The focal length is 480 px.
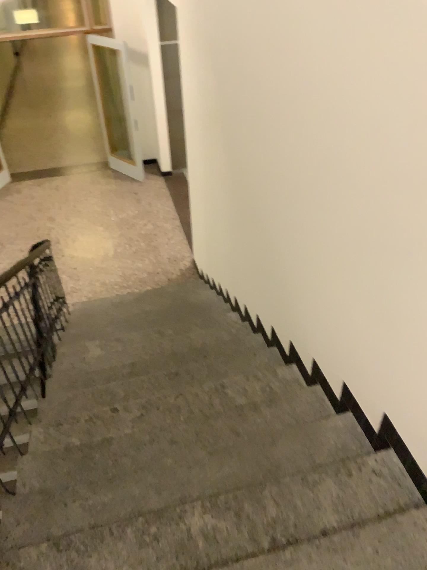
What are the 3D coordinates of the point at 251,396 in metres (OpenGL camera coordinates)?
(0.21, -0.65, -2.62)

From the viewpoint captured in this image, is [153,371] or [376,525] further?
[153,371]

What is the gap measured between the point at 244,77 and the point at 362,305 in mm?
1660

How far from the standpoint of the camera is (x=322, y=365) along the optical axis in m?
2.58

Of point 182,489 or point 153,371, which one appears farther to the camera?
point 153,371

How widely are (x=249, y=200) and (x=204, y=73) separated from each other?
1.21 m

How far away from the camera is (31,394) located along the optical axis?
2928mm

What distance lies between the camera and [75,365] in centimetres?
346

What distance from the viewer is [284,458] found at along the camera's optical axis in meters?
2.04

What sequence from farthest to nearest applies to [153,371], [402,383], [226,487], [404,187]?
[153,371], [226,487], [402,383], [404,187]

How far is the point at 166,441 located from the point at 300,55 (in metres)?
1.86

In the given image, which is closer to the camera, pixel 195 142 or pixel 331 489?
pixel 331 489

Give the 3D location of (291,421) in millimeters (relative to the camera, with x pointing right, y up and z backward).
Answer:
(380, -684, -2293)

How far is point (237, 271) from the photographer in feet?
13.0

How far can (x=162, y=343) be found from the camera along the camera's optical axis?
12.1ft

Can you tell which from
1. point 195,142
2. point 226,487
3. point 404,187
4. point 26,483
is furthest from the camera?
point 195,142

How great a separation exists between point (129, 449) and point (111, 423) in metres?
0.33

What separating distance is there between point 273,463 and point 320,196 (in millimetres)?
1203

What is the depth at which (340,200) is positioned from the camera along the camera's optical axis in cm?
201

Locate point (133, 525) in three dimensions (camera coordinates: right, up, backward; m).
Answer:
(-0.29, -0.89, -1.72)

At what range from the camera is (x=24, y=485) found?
2.12 meters

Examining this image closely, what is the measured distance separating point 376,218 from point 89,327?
127 inches

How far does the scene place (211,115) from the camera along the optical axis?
3.98 metres
